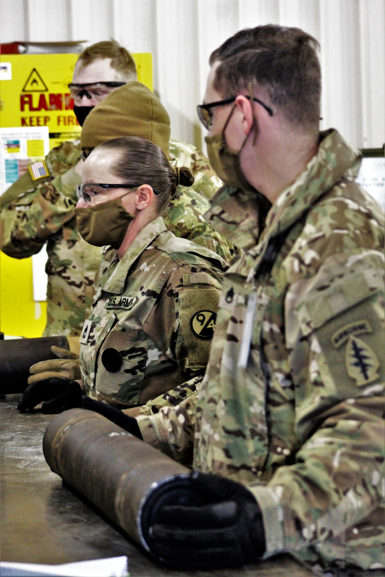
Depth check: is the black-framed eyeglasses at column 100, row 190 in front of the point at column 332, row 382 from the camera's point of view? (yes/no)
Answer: no
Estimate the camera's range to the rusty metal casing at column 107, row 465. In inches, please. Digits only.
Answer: 61.3
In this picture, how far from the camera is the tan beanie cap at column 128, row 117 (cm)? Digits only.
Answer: 242.1
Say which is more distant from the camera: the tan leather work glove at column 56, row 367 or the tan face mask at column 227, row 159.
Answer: tan leather work glove
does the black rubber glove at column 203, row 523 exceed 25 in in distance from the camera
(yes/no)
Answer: yes
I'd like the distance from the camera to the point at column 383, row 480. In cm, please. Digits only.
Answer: 138.9
